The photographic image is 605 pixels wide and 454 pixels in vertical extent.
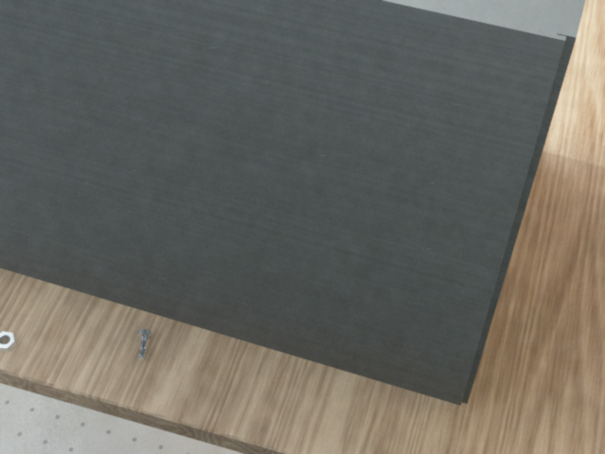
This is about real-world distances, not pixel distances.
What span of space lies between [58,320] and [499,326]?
40.9 cm

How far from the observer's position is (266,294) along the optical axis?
32.21 inches

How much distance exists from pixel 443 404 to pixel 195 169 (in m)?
0.319

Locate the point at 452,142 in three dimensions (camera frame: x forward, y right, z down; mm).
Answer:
(597, 91, -52)

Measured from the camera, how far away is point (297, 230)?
28.65 inches

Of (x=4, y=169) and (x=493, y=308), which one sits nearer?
(x=493, y=308)

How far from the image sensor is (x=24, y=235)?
0.878 meters

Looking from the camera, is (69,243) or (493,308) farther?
(69,243)

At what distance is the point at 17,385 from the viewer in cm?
89.7

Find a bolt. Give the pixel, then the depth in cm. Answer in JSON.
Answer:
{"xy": [144, 337], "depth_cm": 89.2}

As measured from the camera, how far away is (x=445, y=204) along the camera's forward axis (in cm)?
64.7

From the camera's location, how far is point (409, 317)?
77.2 centimetres

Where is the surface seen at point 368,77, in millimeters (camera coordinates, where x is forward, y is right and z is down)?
(577, 39, -88)

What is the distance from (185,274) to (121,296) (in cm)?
10.2

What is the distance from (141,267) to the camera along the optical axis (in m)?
0.852

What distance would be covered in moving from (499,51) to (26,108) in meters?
0.362

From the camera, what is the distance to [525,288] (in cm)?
92.9

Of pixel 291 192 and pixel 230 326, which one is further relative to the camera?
pixel 230 326
